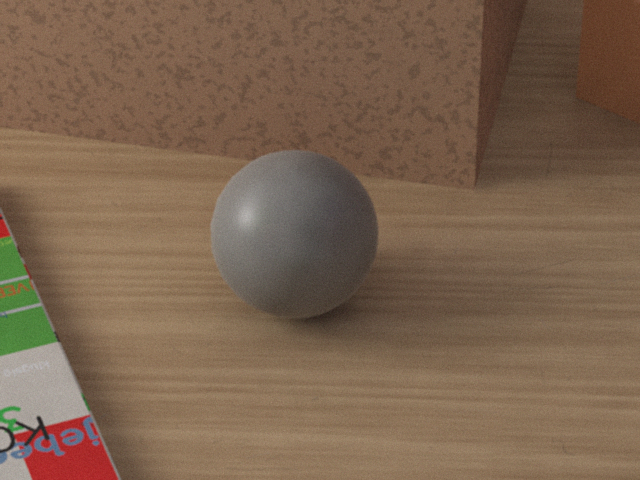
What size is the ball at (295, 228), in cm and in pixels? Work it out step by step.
Real size: about 5.6 cm
Edge pixels: (295, 150), (295, 318)
Apparent size = 318 - 150 = 168 px
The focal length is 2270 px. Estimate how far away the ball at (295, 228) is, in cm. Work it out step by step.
Depth = focal length * real size / apparent size = 2270 * 5.6 / 168 = 75.7 cm
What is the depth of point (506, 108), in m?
0.87
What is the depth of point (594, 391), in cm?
74.8
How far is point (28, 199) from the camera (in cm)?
82.8
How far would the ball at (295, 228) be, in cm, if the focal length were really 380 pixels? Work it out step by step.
Depth = focal length * real size / apparent size = 380 * 5.6 / 168 = 12.7 cm
